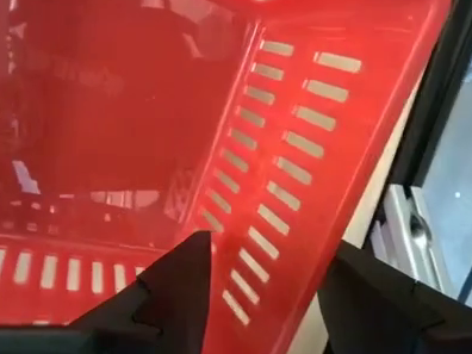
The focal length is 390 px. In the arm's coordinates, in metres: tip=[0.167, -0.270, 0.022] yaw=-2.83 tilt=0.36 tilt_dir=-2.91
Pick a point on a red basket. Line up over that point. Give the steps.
Red basket: at (181, 107)
Where the gripper would land: (269, 250)
Gap right in the picture ~ -0.011 m
Gap up in the picture ~ 0.031 m
Picture right, in the arm's axes = (cos(yaw), sin(yaw)) = (cos(-2.83), sin(-2.83)) = (-0.952, -0.307)
Picture up, in the arm's axes = (-sin(yaw), cos(yaw)) = (0.307, -0.952)
Move = gap right * picture right + gap up * picture up = -0.011 * (-0.952, -0.307) + 0.031 * (0.307, -0.952) = (0.020, -0.026) m
Target = tip + move = (0.167, -0.270) + (0.020, -0.026) = (0.187, -0.296) m
Distance to move = sqrt(0.020**2 + (-0.026)**2) = 0.033 m
Lined up before moving (within 0.02 m)? 0.033 >= 0.02, so no
